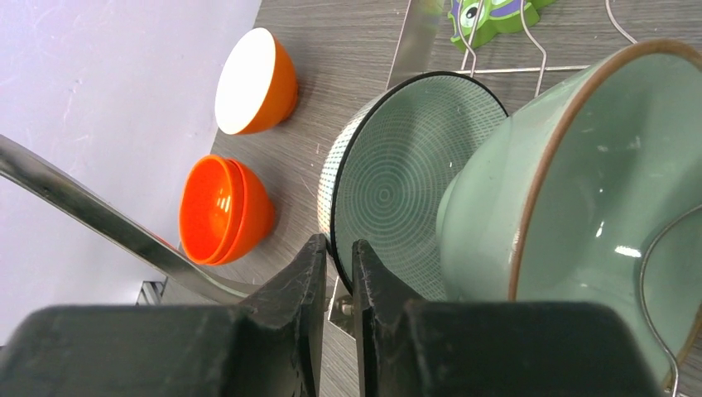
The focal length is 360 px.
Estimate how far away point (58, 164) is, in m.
0.489
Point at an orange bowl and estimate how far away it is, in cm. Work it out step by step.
Pixel: (257, 87)
Edges: (256, 28), (256, 131)
Apparent span = 131 - 28 = 103 px
True span ~ 11.3 cm
Distance = focal length * true span / apparent span = 360 * 11.3 / 103 = 39.5 cm
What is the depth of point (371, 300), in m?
0.081
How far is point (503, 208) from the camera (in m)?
0.083
